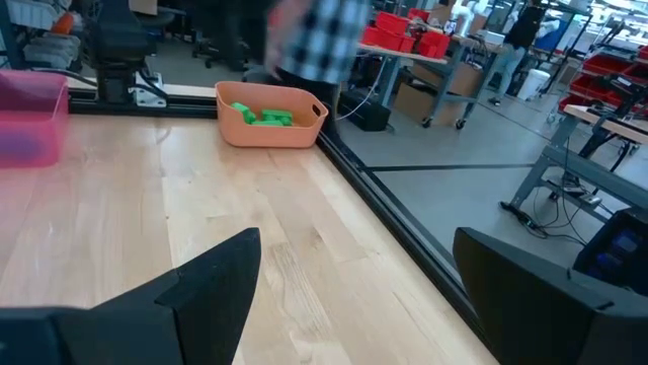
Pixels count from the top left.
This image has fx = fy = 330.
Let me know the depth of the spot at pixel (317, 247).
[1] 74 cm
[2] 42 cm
2
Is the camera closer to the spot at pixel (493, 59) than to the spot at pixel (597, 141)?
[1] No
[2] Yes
1
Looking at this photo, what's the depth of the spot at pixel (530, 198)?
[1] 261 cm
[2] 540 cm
1
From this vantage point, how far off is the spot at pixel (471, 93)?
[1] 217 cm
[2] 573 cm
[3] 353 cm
3
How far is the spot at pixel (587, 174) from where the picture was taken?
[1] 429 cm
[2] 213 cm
2
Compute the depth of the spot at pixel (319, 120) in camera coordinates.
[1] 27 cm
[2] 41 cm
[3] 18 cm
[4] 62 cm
4
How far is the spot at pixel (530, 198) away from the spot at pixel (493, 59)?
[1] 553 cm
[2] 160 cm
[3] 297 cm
2
